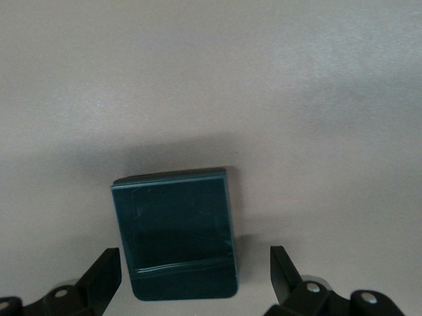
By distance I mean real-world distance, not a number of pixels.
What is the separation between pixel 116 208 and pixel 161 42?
4.11 inches

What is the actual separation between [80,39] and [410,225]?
9.22 inches

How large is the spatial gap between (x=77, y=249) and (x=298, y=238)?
155mm

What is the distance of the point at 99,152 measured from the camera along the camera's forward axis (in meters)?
0.168

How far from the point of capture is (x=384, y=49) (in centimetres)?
14.1

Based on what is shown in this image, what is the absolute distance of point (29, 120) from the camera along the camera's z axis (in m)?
0.169

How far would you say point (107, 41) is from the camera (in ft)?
0.509

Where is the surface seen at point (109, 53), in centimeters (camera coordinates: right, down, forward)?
(-6.4, -6.5, 15.6)

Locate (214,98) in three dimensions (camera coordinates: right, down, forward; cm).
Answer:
(0.1, -3.6, 15.5)

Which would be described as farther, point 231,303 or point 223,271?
point 231,303

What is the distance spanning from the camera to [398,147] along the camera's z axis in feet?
0.489

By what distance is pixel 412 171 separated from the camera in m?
0.150

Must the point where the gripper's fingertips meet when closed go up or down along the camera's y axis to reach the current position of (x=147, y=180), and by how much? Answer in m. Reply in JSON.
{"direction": "up", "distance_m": 0.047}

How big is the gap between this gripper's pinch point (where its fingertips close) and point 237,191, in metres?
0.047

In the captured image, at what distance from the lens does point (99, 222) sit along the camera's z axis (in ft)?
0.583

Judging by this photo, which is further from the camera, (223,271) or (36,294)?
(36,294)

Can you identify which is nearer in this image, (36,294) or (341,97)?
(341,97)

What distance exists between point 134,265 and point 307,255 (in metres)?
0.112

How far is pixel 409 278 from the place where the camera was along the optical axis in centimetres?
16.2

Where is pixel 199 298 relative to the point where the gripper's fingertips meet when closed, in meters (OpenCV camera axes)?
(0.002, 0.031, 0.001)

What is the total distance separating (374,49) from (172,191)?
14.0cm

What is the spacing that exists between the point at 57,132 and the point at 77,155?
0.021 metres

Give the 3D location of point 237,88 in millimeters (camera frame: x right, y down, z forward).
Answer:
(15, -42, 153)

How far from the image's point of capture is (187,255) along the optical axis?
0.158 m

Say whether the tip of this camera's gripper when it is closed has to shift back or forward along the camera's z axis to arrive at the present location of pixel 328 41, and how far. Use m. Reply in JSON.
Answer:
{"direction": "back", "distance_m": 0.021}
